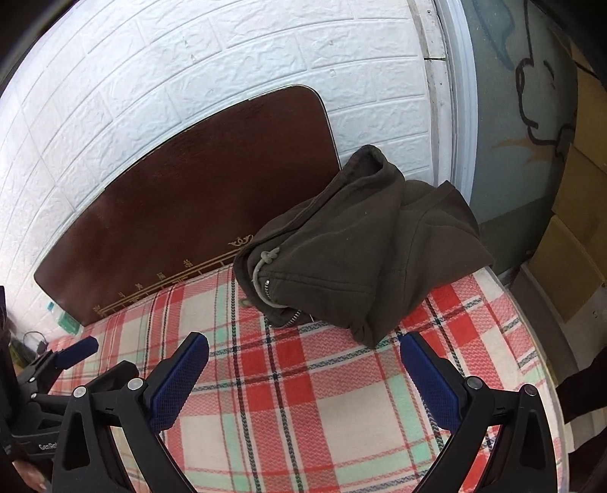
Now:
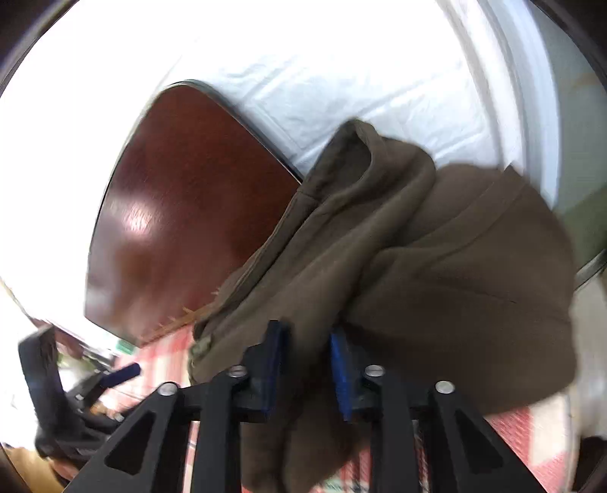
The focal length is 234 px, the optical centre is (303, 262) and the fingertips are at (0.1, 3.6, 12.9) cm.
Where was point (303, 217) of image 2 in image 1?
[340, 186]
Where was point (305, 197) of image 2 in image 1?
[343, 176]
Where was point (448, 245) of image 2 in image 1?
[423, 209]
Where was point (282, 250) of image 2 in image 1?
[326, 202]
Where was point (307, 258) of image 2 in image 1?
[342, 207]
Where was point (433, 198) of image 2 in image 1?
[407, 190]
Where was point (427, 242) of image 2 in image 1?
[413, 206]
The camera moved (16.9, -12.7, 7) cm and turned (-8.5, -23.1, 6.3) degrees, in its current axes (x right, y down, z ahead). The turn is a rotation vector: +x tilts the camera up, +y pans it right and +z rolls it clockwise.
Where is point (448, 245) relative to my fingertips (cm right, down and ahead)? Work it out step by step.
Same point in image 1: (423, 209)
Lens distortion: too large to triangulate
Depth by eye: about 11.3 cm
Right of the camera: about 8.1 cm
Down from the camera: about -1.0 cm
Offset = (right, down, depth) - fingertips = (8.1, -1.0, 11.3) - (0.1, 3.6, 12.9) = (8.0, -4.6, -1.6) cm
Between the fingers? no
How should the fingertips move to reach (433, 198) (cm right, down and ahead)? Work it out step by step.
Same point in image 1: (407, 190)
Lens distortion: too large to triangulate
Depth by eye: about 13.5 cm
Right of the camera: about 8.6 cm
Down from the camera: about -4.3 cm
Offset = (right, down, depth) - fingertips = (8.6, -4.3, 13.5) - (0.1, 3.6, 12.9) = (8.5, -7.9, 0.6) cm
Between the fingers? no
